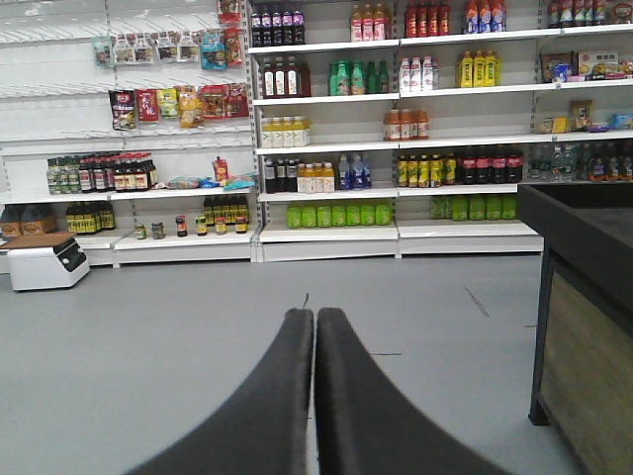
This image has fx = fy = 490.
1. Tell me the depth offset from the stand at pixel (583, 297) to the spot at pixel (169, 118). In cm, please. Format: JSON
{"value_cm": 210}
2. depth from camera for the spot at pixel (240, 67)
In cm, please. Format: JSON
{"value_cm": 320}
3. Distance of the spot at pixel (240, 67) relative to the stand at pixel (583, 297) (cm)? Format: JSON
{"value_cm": 260}
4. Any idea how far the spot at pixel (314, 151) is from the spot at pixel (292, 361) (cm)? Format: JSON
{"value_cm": 314}
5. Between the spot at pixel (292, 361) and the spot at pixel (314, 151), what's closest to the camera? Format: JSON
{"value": "spot at pixel (292, 361)"}
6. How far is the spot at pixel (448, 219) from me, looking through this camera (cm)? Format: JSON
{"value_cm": 328}
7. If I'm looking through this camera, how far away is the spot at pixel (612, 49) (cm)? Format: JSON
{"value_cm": 297}
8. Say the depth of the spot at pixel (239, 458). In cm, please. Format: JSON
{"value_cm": 6}
